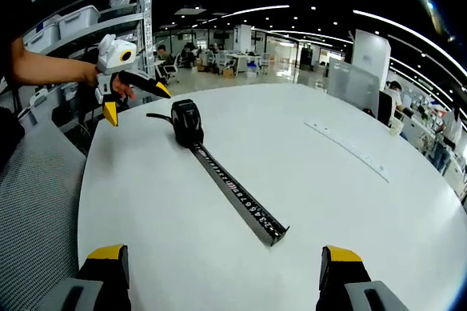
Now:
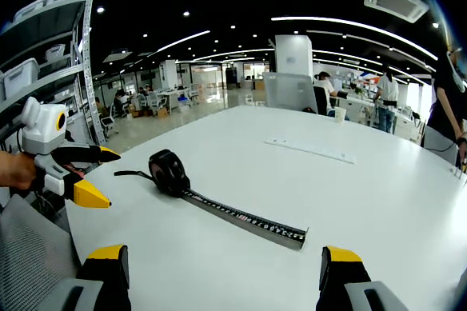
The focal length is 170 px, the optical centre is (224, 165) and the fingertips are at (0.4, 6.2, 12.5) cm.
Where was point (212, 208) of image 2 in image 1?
[210, 166]
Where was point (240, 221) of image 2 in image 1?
[227, 188]
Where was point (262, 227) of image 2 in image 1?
[244, 204]
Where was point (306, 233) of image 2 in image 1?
[286, 232]
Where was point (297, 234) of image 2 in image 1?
[274, 227]
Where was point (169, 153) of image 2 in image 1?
[190, 104]
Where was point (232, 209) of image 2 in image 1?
[227, 173]
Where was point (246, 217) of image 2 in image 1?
[235, 186]
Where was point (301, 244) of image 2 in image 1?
[273, 241]
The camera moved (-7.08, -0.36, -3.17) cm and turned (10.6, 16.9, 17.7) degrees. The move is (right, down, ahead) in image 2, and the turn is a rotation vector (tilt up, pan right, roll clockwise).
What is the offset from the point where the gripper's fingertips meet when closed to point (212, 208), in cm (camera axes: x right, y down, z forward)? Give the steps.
Match in image 1: (210, 166)
Lens distortion: small
Corrected for the turn = (210, 166) rotated by (-10.6, -16.9, -17.7) degrees = (163, 212)
Parallax in x = 163 - 212 = -49 px
Pixels from centre = 163 - 224 = -61 px
Depth = (focal length × move right - pixels from centre × move ahead) / parallax = (170 × (-7.08) - (-61) × (-3.17)) / (-49) = (-1203.6 - 193.37) / (-49) = -1396.97 / (-49) = 28.5 cm
Right of the camera ≈ -2.1 cm
Down from the camera ≈ 7.3 cm
From the fingertips = (right, down, depth) - fingertips = (-2.1, 7.3, 28.5) - (0.4, 6.2, 12.5) = (-2.5, 1.1, 16.0) cm
If I closed now, would that point be between the fingertips? no
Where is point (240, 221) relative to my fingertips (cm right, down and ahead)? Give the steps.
Match in image 1: (227, 188)
Lens distortion: small
Corrected for the turn = (227, 188) rotated by (-10.6, -16.9, -17.7) degrees = (188, 228)
Parallax in x = 188 - 240 = -52 px
Pixels from centre = 188 - 224 = -36 px
Depth = (focal length × move right - pixels from centre × move ahead) / parallax = (170 × (-7.08) - (-36) × (-3.17)) / (-52) = (-1203.6 - 114.12) / (-52) = -1317.72 / (-52) = 25.3 cm
Right of the camera ≈ 2.4 cm
Down from the camera ≈ 8.6 cm
From the fingertips = (right, down, depth) - fingertips = (2.4, 8.6, 25.3) - (0.4, 6.2, 12.5) = (2.0, 2.4, 12.8) cm
If I closed now, would that point be between the fingertips? no
